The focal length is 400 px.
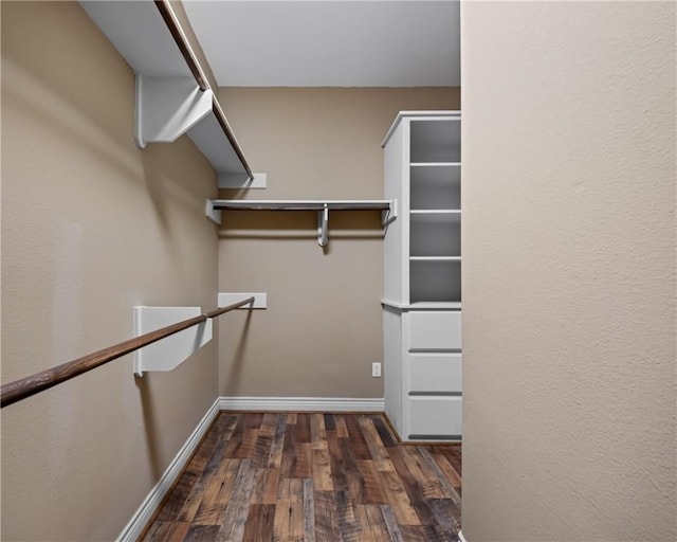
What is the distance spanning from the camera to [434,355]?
95.0 inches

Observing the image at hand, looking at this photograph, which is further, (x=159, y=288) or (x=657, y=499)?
(x=159, y=288)

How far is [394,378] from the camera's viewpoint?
104 inches

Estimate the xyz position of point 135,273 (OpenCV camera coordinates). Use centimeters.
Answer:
(-76, 1, 152)

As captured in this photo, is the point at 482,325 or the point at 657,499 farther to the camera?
the point at 482,325

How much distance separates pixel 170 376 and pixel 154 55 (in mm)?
1355

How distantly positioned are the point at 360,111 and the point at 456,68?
28.1 inches

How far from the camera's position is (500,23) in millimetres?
1022

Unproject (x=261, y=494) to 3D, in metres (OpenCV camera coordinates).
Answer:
(-0.34, 0.99, 1.78)

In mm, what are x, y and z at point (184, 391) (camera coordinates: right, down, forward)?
(-813, 634, 2129)

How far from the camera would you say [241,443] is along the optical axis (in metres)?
2.37

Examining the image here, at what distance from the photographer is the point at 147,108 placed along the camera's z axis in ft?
4.94

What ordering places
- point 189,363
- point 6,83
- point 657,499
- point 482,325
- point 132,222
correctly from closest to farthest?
point 657,499
point 6,83
point 482,325
point 132,222
point 189,363

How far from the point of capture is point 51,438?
1.01m

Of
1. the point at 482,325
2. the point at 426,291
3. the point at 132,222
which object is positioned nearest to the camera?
the point at 482,325

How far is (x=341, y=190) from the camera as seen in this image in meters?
2.98

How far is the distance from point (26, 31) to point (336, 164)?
2.18 m

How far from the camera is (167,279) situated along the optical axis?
185cm

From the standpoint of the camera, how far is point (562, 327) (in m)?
0.75

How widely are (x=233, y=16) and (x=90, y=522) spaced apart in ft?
7.70

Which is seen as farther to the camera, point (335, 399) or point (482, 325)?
point (335, 399)

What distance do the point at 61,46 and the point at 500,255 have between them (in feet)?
4.18

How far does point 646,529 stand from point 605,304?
314 mm
